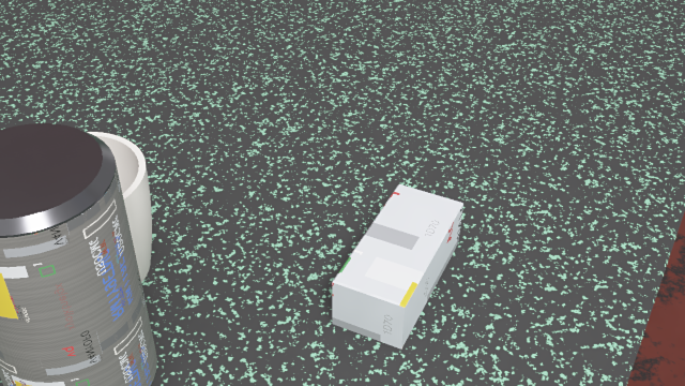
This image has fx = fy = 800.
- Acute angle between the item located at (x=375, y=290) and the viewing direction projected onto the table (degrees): 25°
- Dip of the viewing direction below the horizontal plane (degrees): 39°
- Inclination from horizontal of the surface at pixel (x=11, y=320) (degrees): 90°
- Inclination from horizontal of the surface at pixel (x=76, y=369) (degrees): 90°
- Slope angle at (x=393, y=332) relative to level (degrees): 90°
